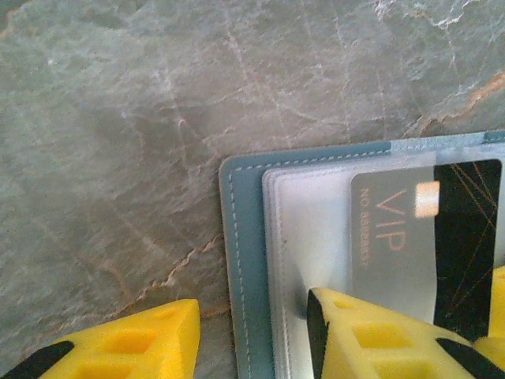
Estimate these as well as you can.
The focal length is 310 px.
Ignoring sideways offset, the black credit card at (465, 237) is ahead of the fingertips along the gripper's axis by 20 mm.
To center on the black credit card at (465, 237), the arm must translate right.
